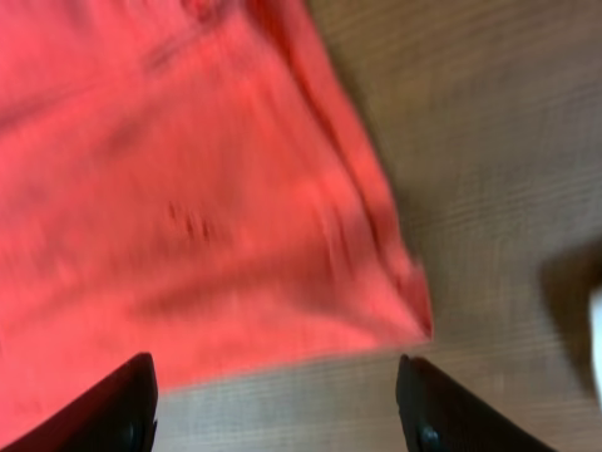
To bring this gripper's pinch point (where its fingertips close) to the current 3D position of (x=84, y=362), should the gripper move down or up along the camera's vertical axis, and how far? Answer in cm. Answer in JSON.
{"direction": "down", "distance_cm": 2.3}

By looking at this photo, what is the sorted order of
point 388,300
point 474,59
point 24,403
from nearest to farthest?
point 474,59
point 388,300
point 24,403

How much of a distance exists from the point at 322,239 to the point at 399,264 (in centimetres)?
2.6

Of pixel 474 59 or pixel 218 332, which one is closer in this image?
pixel 474 59

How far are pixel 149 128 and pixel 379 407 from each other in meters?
0.127

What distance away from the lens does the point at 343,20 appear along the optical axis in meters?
0.118

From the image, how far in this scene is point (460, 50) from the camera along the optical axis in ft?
0.375

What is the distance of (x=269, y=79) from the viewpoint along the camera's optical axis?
0.126m

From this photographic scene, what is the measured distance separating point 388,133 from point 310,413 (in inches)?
4.13

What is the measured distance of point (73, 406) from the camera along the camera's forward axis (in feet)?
0.216

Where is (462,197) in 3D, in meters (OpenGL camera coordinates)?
(0.048, 0.008, -0.124)

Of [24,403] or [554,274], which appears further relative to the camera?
[24,403]

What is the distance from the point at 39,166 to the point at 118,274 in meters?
0.050

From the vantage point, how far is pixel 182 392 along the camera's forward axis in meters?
0.161

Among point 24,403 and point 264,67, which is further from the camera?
point 24,403

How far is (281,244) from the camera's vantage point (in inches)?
5.43

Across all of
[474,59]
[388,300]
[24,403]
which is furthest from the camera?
[24,403]

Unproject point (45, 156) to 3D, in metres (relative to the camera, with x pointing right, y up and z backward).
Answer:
(-0.095, 0.026, -0.146)

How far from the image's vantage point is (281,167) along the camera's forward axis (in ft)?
0.432

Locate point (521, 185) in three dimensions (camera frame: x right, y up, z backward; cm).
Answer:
(6.4, 1.2, -12.0)

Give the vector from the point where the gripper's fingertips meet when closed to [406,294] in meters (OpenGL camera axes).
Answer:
(0.038, 0.012, -0.040)

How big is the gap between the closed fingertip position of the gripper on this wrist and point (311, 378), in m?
0.059

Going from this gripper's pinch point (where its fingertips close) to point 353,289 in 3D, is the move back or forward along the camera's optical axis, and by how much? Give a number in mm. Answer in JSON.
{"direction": "forward", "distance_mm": 43}

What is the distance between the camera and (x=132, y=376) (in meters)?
0.078

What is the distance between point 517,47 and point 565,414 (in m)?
0.116

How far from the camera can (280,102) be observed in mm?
127

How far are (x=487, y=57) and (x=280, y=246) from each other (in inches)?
3.28
